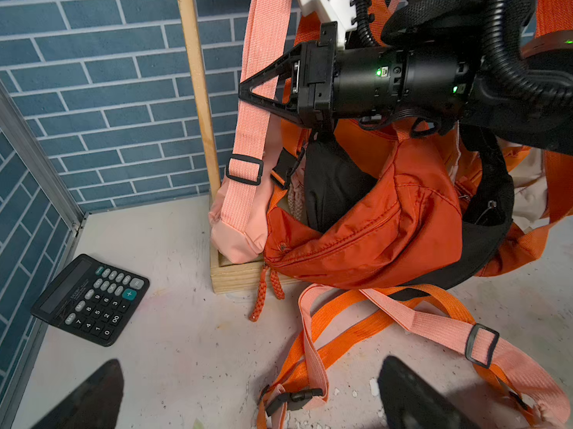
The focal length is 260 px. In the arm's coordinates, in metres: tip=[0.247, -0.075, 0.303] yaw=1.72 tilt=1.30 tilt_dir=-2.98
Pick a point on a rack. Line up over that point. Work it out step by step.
Rack: at (237, 275)
Where the gripper would land: below the image
Gap right in the image ≈ -0.030 m
Gap up in the image ≈ 0.220 m
Image right, in the arm's axes = (cos(yaw), sin(yaw)) = (cos(1.72), sin(1.72)) = (-0.149, 0.989)
Image up, in the arm's axes = (-sin(yaw), cos(yaw)) = (-0.989, -0.149)
Move = gap right · image right + gap up · image up = -0.030 · (-0.149, 0.989) + 0.220 · (-0.989, -0.149) = (-0.213, -0.062) m
Goal = tip + move = (0.247, -0.075) + (-0.213, -0.062) = (0.034, -0.137) m
Length of the move = √((-0.213)² + (-0.062)²) = 0.222 m
Already lined up (within 0.02 m)? 0.222 ≥ 0.02, so no
